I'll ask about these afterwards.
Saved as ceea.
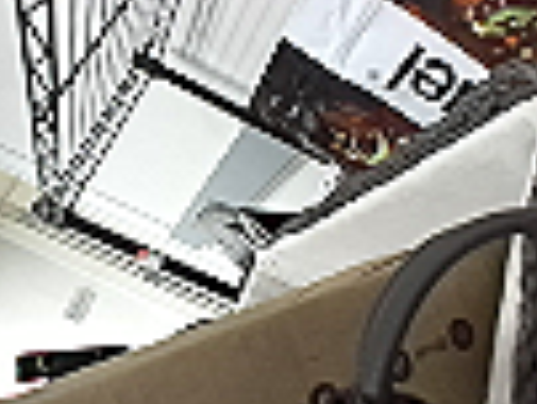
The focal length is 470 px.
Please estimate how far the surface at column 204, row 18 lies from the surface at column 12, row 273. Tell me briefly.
Roughly 236.0 cm in a straight line.

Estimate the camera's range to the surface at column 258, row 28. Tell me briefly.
Approximately 72.9 cm.

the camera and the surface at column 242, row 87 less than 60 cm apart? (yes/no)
No.

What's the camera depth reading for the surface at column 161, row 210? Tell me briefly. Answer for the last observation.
Maybe 158.5 cm.

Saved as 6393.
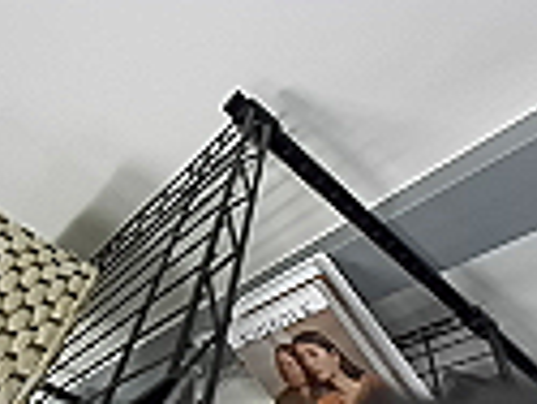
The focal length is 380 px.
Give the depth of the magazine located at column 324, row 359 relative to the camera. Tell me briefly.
Somewhere near 47.2 cm.

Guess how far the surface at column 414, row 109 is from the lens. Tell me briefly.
About 42.1 cm from the camera.

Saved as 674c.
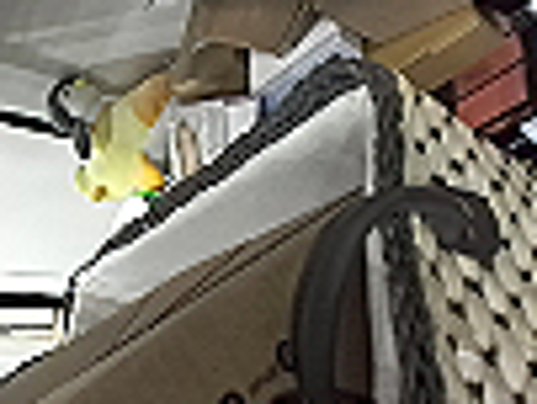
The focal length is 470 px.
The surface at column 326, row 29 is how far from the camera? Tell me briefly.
Roughly 44.8 cm from the viewpoint.

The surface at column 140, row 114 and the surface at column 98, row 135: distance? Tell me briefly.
Just about 10.0 cm.

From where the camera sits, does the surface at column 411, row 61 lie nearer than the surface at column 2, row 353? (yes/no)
Yes.

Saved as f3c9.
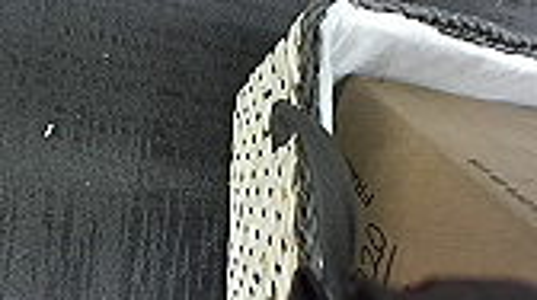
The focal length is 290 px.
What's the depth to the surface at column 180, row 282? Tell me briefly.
32.7 cm, roughly.

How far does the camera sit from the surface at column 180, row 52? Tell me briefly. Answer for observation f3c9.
About 32.5 cm.

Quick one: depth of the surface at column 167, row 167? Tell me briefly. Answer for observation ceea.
It's 129.5 cm away.

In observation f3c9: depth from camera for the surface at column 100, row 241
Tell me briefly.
The camera is 29.9 cm from the surface at column 100, row 241.

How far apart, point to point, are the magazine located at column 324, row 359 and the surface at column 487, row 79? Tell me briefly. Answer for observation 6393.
Looks like 36.9 cm.

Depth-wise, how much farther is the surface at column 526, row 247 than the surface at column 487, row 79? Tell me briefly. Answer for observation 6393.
The surface at column 526, row 247 sits 11.5 cm further back.

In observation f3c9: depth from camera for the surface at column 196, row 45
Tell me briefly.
It's about 33.1 cm away.

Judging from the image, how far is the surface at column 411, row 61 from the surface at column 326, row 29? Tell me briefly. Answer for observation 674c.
Looks like 8.6 cm.

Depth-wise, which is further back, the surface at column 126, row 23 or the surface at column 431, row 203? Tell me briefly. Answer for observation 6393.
The surface at column 431, row 203 sits farther back.

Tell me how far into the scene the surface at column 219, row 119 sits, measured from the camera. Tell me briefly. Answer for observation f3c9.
34.0 cm.

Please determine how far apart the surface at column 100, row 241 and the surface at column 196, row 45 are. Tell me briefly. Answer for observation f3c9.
Approximately 23.8 cm.

